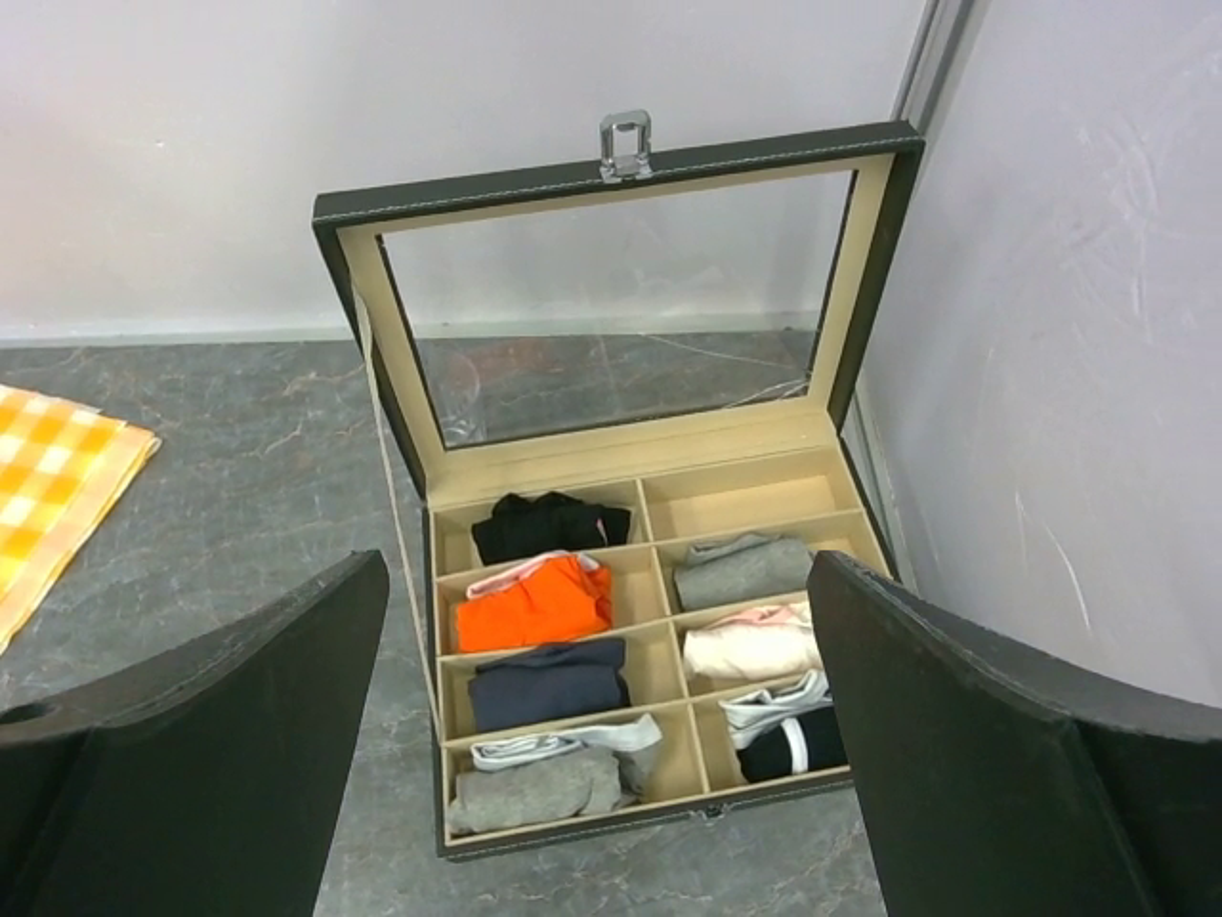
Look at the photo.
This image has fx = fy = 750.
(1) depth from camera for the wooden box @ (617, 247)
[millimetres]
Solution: Looks like 643 mm.
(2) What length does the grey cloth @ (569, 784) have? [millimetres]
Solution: Roughly 105 mm.
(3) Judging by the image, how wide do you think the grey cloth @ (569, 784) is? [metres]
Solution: Looks like 0.033 m.
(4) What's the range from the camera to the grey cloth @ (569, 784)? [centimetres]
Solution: Roughly 45.4 cm from the viewpoint.
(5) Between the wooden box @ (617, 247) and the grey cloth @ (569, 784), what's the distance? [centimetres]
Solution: Roughly 42.6 cm.
